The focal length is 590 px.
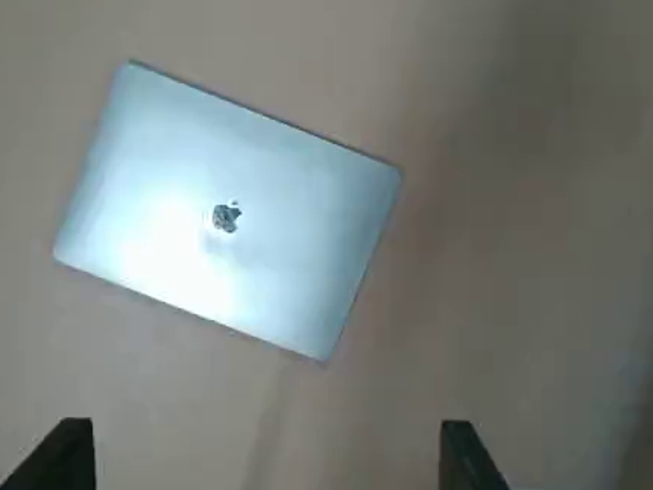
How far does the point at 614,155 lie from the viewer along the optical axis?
2.035 ft

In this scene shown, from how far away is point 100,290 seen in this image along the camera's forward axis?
0.600 meters

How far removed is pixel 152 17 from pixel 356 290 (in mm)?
345

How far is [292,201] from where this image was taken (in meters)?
0.603

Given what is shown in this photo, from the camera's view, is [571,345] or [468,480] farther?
[571,345]

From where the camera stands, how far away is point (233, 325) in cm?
61.1

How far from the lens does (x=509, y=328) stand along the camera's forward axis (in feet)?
2.068

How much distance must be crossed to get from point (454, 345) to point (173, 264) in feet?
1.002

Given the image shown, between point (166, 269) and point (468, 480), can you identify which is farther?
point (166, 269)

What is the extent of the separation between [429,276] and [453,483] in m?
0.500

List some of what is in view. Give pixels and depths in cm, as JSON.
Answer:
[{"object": "closed laptop", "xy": [227, 211], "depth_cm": 60.0}]

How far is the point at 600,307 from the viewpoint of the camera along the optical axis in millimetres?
633

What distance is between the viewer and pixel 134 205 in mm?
593

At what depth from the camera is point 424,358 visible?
2.060 ft

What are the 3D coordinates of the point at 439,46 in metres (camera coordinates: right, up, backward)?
(0.114, 0.202, -0.599)

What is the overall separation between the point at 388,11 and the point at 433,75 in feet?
0.258

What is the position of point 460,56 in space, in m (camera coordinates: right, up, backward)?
(0.136, 0.192, -0.601)

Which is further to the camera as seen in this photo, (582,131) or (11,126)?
(582,131)
